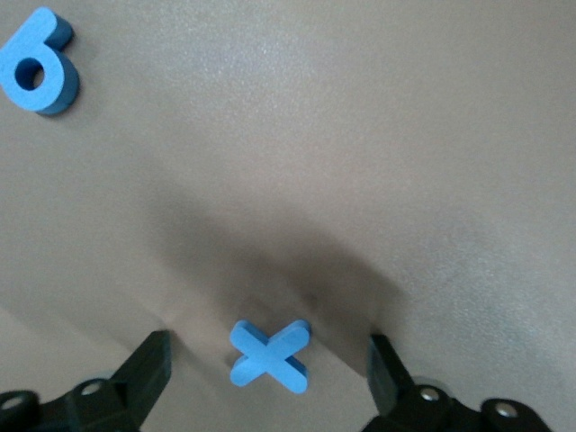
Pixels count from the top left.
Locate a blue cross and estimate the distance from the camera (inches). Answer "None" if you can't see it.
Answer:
(270, 355), 5 inches
